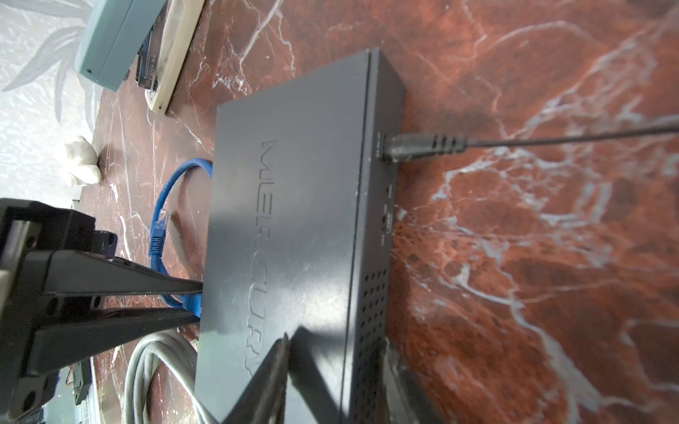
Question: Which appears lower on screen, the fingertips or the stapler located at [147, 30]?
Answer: the fingertips

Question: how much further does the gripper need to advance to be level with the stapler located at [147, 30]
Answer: about 7.4 in

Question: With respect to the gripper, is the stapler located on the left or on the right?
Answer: left

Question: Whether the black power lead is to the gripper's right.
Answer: yes

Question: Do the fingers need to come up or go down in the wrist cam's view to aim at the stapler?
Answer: up

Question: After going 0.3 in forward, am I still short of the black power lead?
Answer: yes

